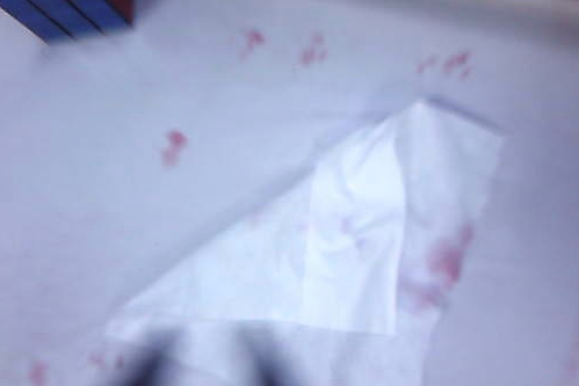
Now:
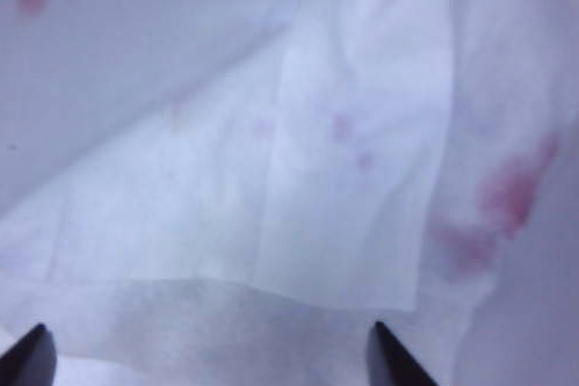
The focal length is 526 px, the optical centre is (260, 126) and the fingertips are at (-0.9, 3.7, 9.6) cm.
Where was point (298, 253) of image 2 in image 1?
[325, 301]
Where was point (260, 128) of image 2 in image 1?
[300, 226]
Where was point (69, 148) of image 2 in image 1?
[189, 243]
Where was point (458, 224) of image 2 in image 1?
[417, 280]
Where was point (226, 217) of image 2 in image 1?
[282, 280]
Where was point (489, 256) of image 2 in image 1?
[438, 300]
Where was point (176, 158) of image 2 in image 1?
[252, 245]
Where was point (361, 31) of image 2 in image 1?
[353, 171]
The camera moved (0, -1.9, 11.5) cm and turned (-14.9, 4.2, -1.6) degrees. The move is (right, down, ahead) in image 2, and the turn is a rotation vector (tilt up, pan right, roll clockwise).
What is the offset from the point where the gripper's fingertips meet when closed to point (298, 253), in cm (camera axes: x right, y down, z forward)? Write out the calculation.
Same point in image 1: (325, 301)
Lens distortion: small
Without the rotation = (325, 301) rotated by (14.9, -4.2, 1.6) degrees = (281, 159)
Disparity in y = 159 − 253 = -94 px
Pixels from centre = 159 − 126 = 33 px
Depth = (focal length × move down − pixels from centre × move ahead) ÷ disparity = (526 × (-1.9) − 33 × 11.5) ÷ (-94) = (-999.4 − 379.5) ÷ (-94) = -1378.9 ÷ (-94) = 14.7 cm
Right of the camera = (x − centre x) × depth ÷ focal length = (298 − 260) × 14.7 ÷ 526 = 1.1 cm
Down from the camera = (y − centre y) × depth ÷ focal length = (253 − 126) × 14.7 ÷ 526 = 3.5 cm
Offset = (right, down, depth) − fingertips = (1.1, 3.5, 14.7) − (-0.9, 3.7, 9.6) = (2.0, -0.2, 5.1) cm
Is that point where the fingertips would close? no
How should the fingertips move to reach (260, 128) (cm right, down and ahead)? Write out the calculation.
Same point in image 1: (300, 226)
Lens distortion: small
Without the rotation = (300, 226) rotated by (14.9, -4.2, 1.6) degrees = (260, 88)
Disparity in y = 88 − 128 = -40 px
Pixels from centre = 88 − 126 = -38 px
Depth = (focal length × move down − pixels from centre × move ahead) ÷ disparity = (526 × (-1.9) − (-38) × 11.5) ÷ (-40) = (-999.4 − (-437)) ÷ (-40) = -562.4 ÷ (-40) = 14.1 cm
Right of the camera = (x − centre x) × depth ÷ focal length = (260 − 260) × 14.1 ÷ 526 = 0.0 cm
Down from the camera = (y − centre y) × depth ÷ focal length = (128 − 126) × 14.1 ÷ 526 = 0.1 cm
Offset = (right, down, depth) − fingertips = (0.0, 0.1, 14.1) − (-0.9, 3.7, 9.6) = (0.9, -3.6, 4.5) cm
Is that point where the fingertips would close? no
